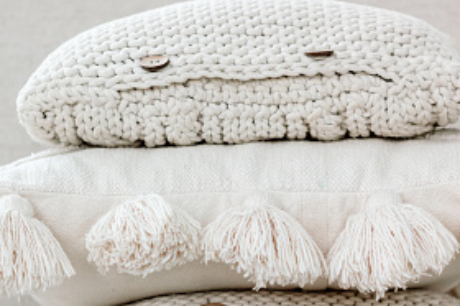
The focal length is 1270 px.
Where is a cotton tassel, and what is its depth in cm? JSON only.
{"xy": [390, 245], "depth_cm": 101.1}
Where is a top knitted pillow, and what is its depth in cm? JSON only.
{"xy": [248, 76], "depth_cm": 110.1}
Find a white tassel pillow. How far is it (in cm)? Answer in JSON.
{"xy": [265, 219], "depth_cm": 102.9}
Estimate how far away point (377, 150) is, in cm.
110.4
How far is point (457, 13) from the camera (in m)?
1.420
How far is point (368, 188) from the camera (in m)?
1.068
